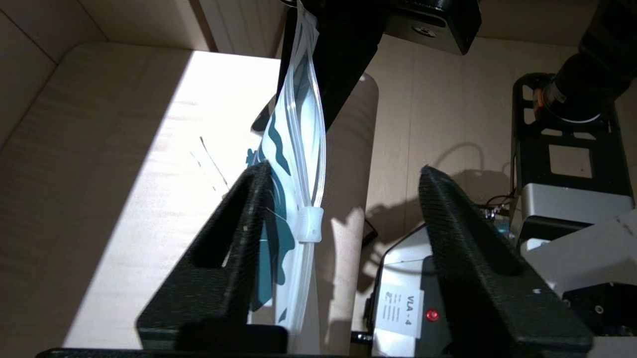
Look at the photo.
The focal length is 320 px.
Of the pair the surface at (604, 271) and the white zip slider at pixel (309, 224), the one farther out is the surface at (604, 271).
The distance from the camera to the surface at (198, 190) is 300 millimeters.
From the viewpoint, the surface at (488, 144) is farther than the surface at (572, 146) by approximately 672 millimeters.
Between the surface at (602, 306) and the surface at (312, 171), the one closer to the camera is the surface at (312, 171).
